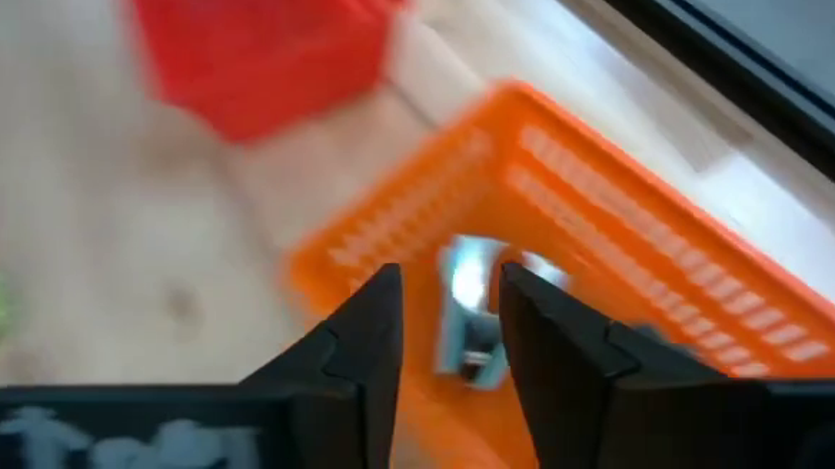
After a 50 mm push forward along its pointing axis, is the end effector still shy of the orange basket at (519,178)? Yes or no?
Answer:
Yes
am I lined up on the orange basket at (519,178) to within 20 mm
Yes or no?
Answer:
No
